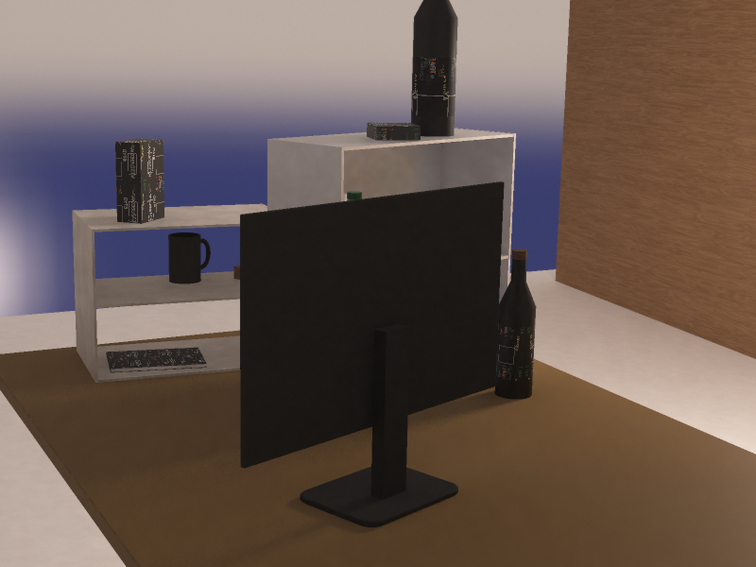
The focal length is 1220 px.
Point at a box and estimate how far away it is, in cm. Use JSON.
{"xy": [140, 180], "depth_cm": 252.1}
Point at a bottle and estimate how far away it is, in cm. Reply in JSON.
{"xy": [516, 335], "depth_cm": 244.2}
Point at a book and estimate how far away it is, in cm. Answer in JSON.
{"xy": [155, 359], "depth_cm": 265.2}
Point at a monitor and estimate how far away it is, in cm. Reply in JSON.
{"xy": [367, 333], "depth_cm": 185.5}
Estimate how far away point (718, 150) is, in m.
6.32
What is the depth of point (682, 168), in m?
6.61
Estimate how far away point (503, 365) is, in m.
2.47
